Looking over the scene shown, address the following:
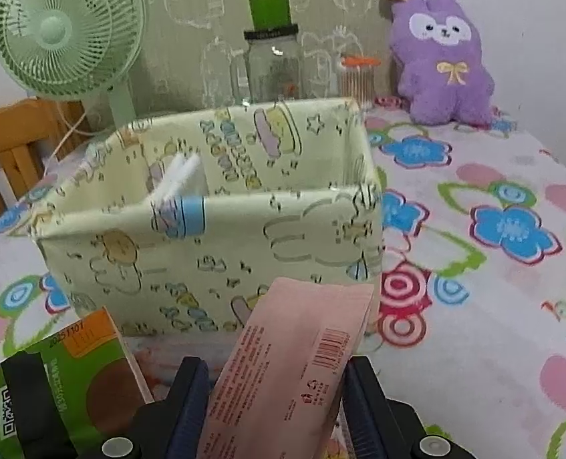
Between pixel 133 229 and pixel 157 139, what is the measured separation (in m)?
0.156

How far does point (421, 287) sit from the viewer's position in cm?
26.4

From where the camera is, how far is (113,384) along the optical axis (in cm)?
11.4

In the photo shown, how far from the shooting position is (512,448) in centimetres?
15.8

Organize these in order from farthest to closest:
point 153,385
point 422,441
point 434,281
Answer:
point 434,281
point 153,385
point 422,441

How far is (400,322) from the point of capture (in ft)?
0.792

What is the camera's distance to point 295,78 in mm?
519

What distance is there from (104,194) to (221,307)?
0.430 ft

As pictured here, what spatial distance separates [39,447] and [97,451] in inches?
1.91

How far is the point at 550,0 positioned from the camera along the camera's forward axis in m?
0.512

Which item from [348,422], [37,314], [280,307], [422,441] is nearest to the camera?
[422,441]

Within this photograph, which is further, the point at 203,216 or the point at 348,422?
the point at 203,216

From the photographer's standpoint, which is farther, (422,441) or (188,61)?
(188,61)

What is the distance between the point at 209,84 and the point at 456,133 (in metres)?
0.408

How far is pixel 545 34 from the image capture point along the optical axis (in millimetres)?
548

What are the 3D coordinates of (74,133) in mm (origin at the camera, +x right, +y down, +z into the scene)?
(-381, -185, 676)

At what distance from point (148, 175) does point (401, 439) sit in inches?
12.55

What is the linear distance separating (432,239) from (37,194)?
50.7 cm

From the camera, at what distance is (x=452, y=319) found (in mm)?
237

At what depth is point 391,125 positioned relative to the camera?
525mm

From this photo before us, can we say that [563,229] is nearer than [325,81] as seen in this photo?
Yes

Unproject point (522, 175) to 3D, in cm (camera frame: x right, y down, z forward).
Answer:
(25.3, -6.1, 38.1)

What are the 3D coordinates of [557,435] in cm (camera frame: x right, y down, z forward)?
(14.3, 10.2, 15.7)
